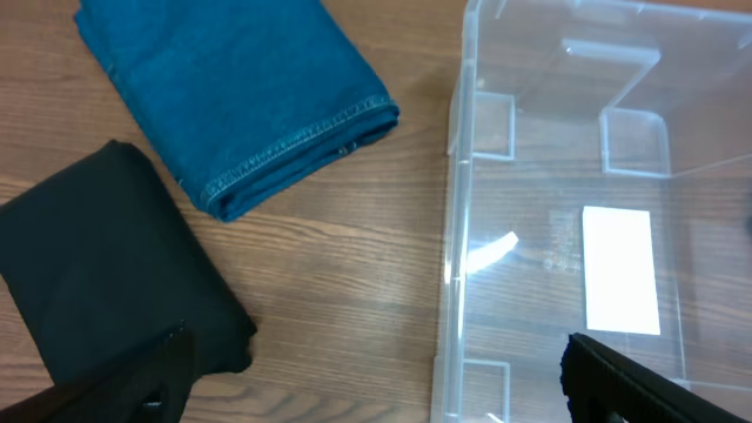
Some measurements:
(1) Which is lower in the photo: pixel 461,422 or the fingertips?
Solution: pixel 461,422
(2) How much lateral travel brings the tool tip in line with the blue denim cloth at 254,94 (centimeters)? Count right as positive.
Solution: -11.3
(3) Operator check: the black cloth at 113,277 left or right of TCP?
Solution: left
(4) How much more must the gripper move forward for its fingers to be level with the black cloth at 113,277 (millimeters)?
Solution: 190
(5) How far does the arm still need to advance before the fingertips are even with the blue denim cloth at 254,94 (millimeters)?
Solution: 291
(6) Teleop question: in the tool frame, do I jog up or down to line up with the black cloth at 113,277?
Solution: down
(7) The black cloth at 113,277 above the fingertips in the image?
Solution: yes
